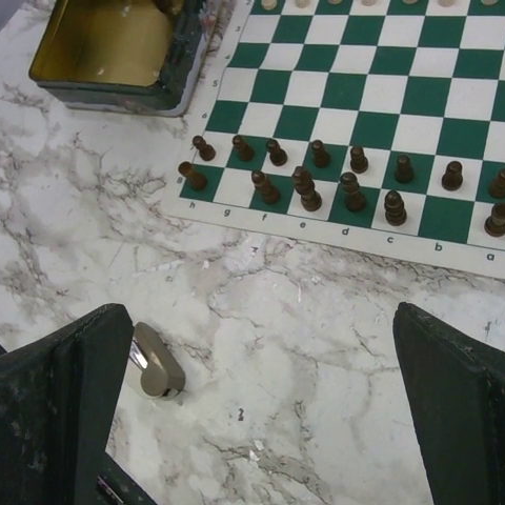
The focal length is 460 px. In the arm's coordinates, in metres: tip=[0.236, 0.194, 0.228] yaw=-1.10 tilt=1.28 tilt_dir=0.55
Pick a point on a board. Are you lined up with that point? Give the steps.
Board: at (426, 81)
Spot straight below the gripper: (349, 387)
Offset right in the image ≈ 0.088 m
Offset up in the image ≈ 0.256 m
Image right, in the arm's axes = (cos(yaw), sin(yaw)) = (cos(-1.10), sin(-1.10)) = (0.454, -0.891)
Image up, in the arm's axes = (-sin(yaw), cos(yaw)) = (0.891, 0.454)
Move = offset right × image right + offset up × image up = 0.088 × (0.454, -0.891) + 0.256 × (0.891, 0.454) = (0.268, 0.038) m
New position = tip + move = (0.236, 0.194) + (0.268, 0.038) = (0.504, 0.232) m
Length of the move = √(0.268² + 0.038²) = 0.271 m
Lined up (within 0.02 m)? 0.271 ≥ 0.02, so no
